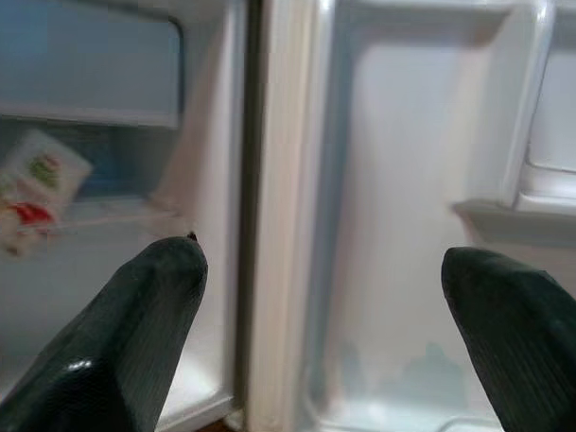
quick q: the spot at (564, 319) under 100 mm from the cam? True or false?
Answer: True
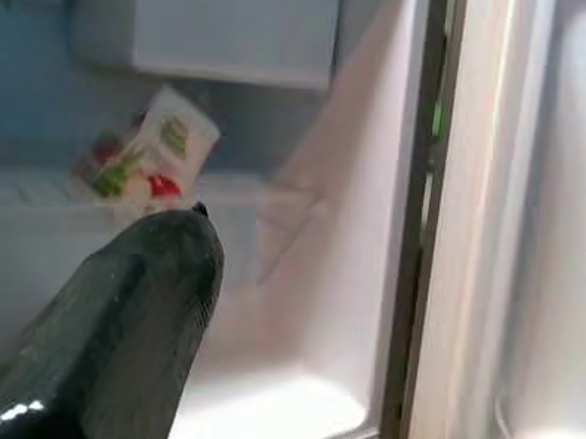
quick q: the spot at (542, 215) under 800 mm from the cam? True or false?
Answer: True
